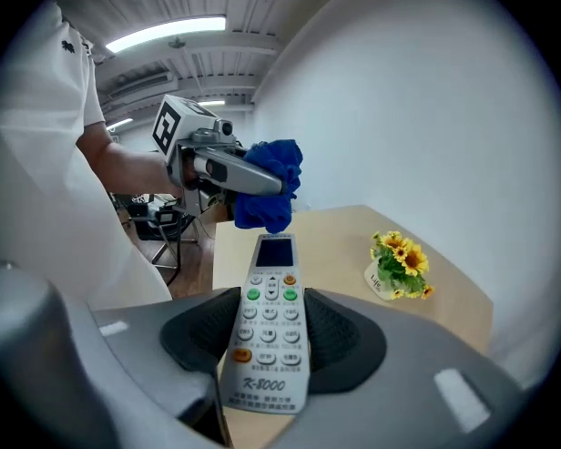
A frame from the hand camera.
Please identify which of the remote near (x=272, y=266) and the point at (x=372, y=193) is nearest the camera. The remote near (x=272, y=266).
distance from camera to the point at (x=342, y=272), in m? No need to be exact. Roughly 0.42 m.
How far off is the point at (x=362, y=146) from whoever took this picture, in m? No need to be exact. Roughly 0.81 m.
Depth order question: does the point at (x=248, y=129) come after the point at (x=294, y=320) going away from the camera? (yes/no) Yes.
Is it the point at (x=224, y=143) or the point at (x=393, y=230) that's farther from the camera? The point at (x=393, y=230).
